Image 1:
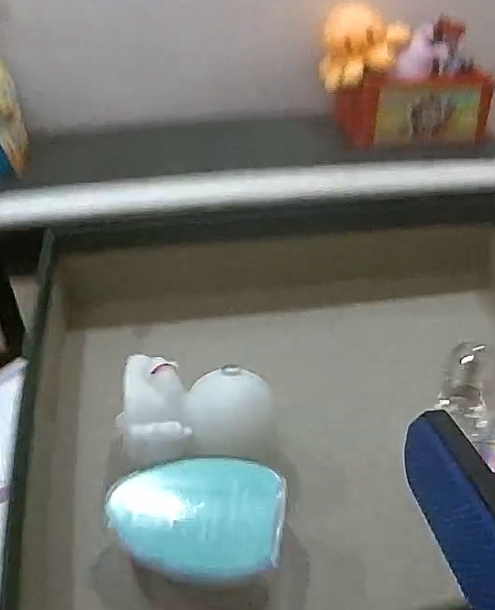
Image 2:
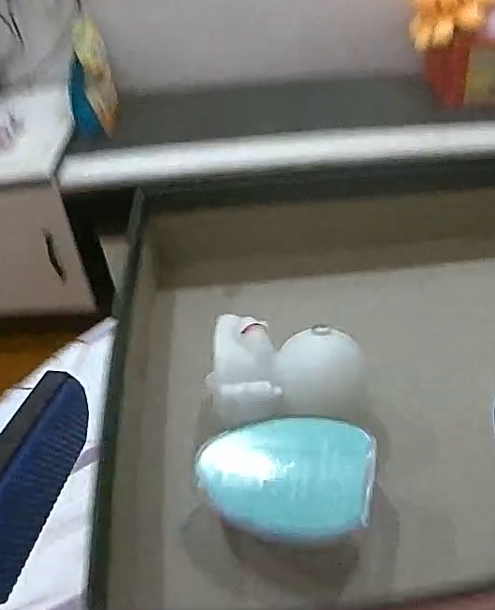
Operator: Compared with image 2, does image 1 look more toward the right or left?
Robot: right
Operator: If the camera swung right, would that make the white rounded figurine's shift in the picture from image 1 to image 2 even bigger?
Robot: no
